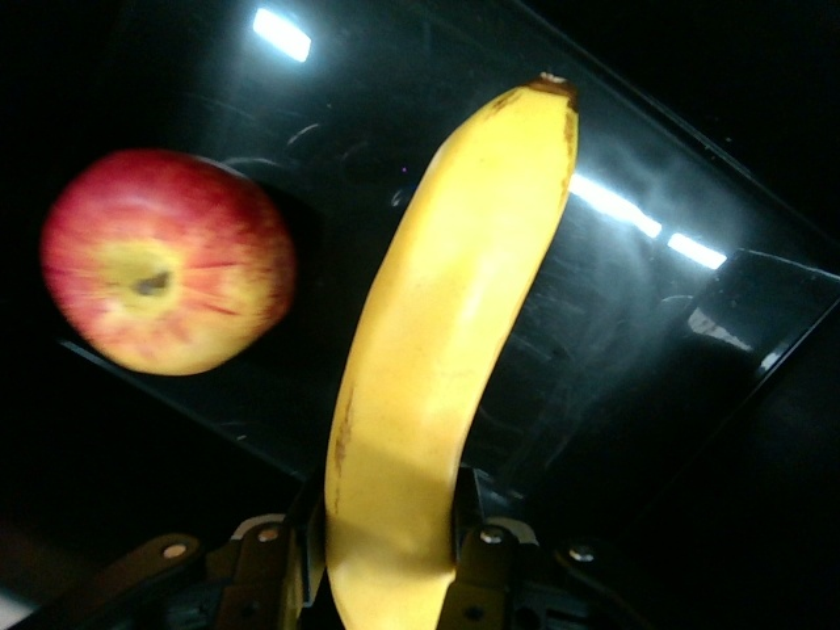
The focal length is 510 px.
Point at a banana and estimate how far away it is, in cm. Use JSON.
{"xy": [446, 330], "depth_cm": 12.1}
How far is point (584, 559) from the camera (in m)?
0.106
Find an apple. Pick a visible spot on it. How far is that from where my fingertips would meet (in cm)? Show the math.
Where the fingertips would meet: pixel (392, 513), depth ≈ 16.4 cm
Apple: pixel (164, 260), depth ≈ 14.7 cm
Forward = object depth - fingertip depth = 14.7 - 16.4 = -1.7 cm
Right of the fingertips ≈ -6.5 cm
Down from the fingertips ≈ -8.0 cm
Total distance = √(forward² + right² + down²) = √((-1.7)² + (-6.5)² + (-8.0)²) = 10.4 cm
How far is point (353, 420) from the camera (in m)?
0.127
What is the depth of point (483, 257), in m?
0.119
